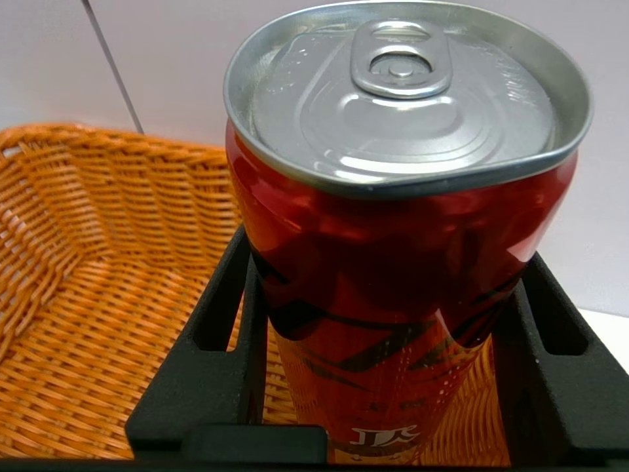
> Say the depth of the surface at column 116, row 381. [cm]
23
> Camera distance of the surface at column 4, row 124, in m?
0.27
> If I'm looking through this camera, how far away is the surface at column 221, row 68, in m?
0.20
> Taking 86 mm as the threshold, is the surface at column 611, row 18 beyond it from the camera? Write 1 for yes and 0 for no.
1
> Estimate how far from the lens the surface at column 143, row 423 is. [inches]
3
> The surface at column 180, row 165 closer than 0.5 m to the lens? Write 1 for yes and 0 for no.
1
